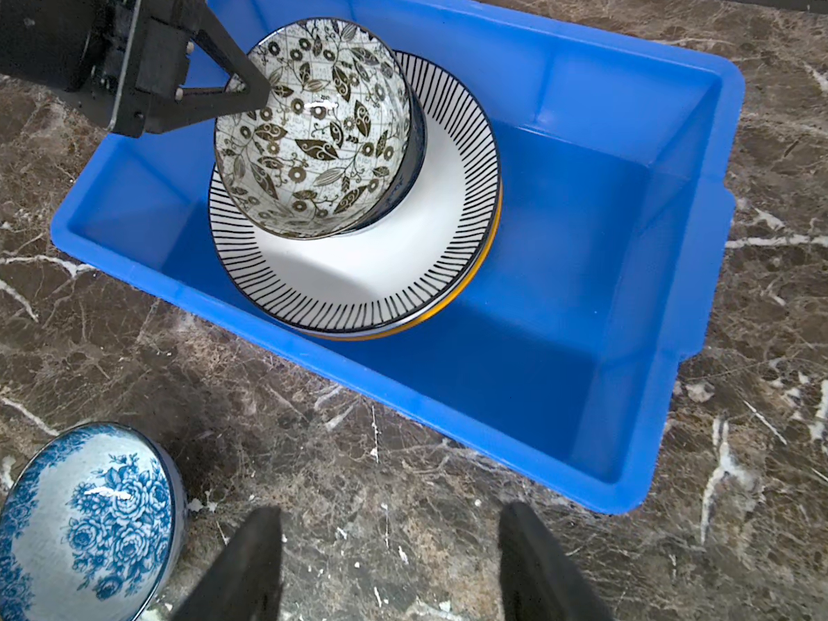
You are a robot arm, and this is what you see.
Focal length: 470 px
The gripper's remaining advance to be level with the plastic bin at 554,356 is nineteen centimetres.
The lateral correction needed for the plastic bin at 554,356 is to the right.
